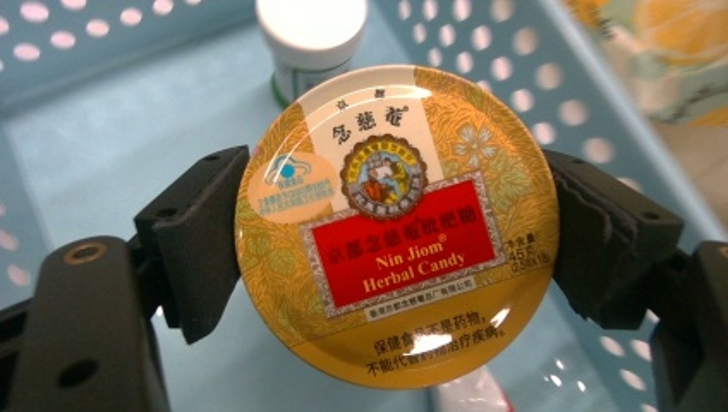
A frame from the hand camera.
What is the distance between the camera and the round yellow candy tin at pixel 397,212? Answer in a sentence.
The range from the camera to the round yellow candy tin at pixel 397,212 is 0.071 metres.
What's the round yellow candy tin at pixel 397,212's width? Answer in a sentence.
The round yellow candy tin at pixel 397,212 measures 0.062 metres across.
